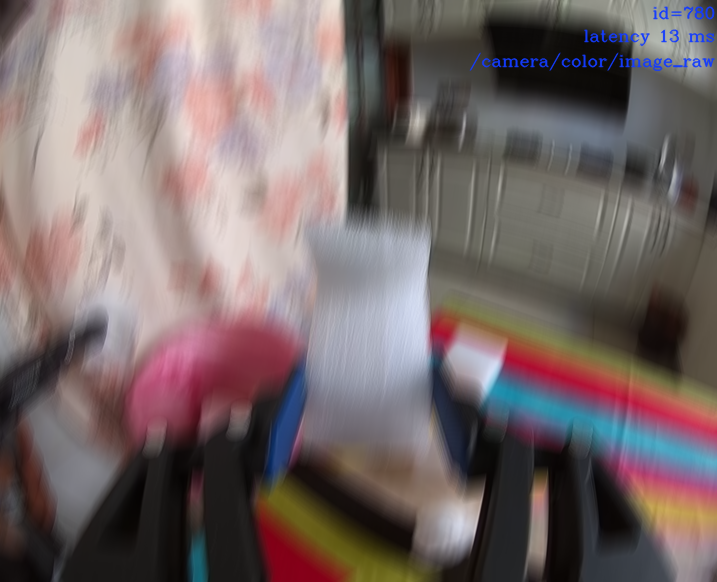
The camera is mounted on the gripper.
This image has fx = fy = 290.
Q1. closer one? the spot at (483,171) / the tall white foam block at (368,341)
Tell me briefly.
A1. Looks like the tall white foam block at (368,341).

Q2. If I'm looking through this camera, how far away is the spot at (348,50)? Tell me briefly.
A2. 1.52 m, roughly.

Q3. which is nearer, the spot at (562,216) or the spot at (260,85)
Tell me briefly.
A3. Should be the spot at (260,85).

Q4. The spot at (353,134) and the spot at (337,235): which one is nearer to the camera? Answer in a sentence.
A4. I'd say the spot at (337,235).

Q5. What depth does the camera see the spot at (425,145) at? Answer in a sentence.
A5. I'd estimate 1.56 m.

